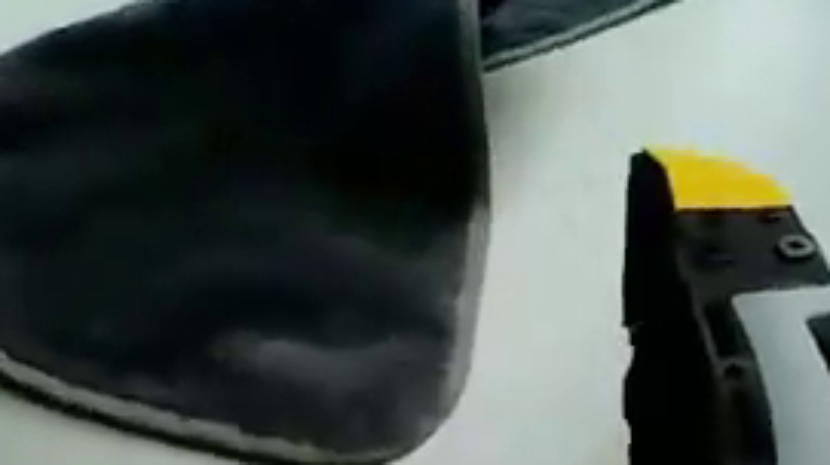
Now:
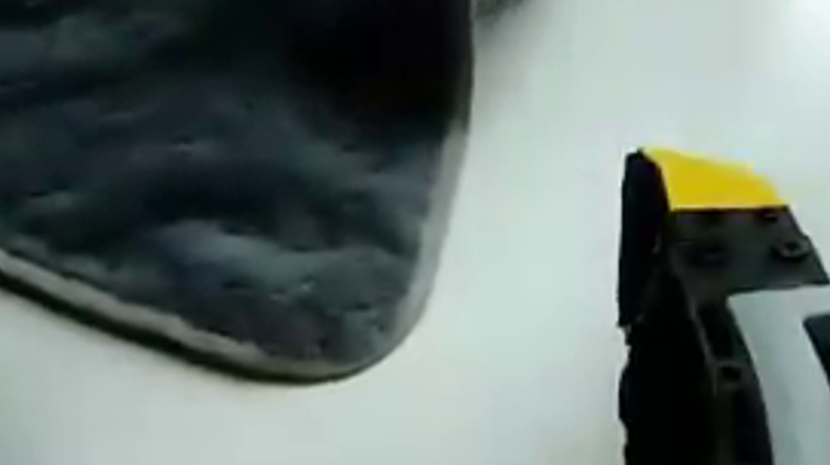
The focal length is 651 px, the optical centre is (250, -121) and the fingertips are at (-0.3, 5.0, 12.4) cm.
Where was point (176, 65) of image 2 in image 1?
[203, 176]
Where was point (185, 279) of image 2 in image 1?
[237, 388]
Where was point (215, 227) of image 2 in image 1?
[260, 334]
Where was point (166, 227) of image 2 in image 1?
[214, 339]
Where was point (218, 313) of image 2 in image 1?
[272, 416]
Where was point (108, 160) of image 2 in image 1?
[150, 278]
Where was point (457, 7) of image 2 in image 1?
[469, 94]
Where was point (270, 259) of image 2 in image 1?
[315, 358]
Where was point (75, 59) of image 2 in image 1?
[104, 179]
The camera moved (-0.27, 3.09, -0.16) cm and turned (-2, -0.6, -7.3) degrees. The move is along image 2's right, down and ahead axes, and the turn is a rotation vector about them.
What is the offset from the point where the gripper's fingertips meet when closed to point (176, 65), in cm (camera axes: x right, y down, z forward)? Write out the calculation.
In image 1: (203, 176)
Lens distortion: too large to triangulate
Depth ≈ 23.6 cm
Right of the camera ≈ -2.8 cm
Down from the camera ≈ 7.0 cm
Offset = (right, down, depth) - fingertips = (-2.8, 7.0, 23.6) - (-0.3, 5.0, 12.4) = (-2.5, 2.0, 11.2) cm
Between the fingers? no
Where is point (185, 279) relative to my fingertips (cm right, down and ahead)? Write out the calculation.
In image 1: (237, 388)
Lens distortion: too large to triangulate
Depth ≈ 14.8 cm
Right of the camera ≈ -1.7 cm
Down from the camera ≈ 10.6 cm
Offset = (right, down, depth) - fingertips = (-1.7, 10.6, 14.8) - (-0.3, 5.0, 12.4) = (-1.4, 5.6, 2.4) cm
Between the fingers? no
